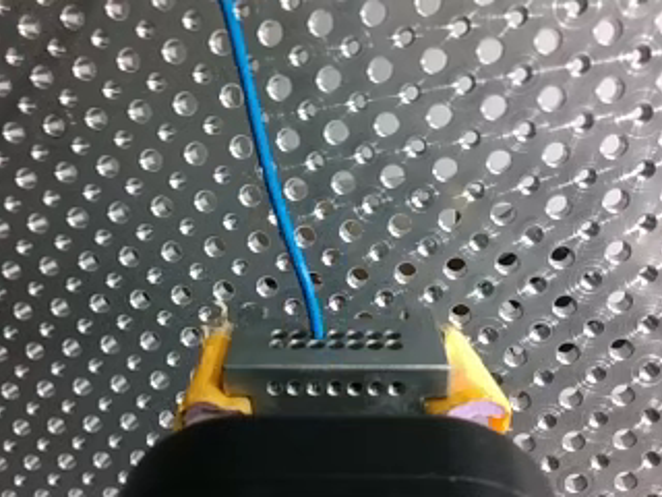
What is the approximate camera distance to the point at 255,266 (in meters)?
0.27

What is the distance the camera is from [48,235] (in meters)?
0.28

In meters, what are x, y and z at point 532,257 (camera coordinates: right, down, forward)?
(0.079, 0.004, 0.245)

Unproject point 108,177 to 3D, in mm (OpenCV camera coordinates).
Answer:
(-95, -31, 268)

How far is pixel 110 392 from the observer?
0.29 metres

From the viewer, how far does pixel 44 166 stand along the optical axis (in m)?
0.27

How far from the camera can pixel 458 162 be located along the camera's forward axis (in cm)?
24.1

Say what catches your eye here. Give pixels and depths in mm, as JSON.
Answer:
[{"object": "perforated bench", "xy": [557, 156], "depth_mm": 235}, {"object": "connector", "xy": [336, 363], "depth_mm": 112}]

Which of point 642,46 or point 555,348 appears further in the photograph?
point 555,348

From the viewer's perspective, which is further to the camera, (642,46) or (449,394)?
(642,46)

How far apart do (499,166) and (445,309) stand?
2.40 inches

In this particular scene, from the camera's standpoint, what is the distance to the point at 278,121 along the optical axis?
24.9 cm

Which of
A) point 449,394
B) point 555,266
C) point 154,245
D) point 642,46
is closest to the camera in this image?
point 449,394

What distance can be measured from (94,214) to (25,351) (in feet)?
0.27

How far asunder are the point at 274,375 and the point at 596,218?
17.0 centimetres

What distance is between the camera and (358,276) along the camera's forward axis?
0.26m

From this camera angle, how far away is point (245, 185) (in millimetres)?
258

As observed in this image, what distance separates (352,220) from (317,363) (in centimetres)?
14.7
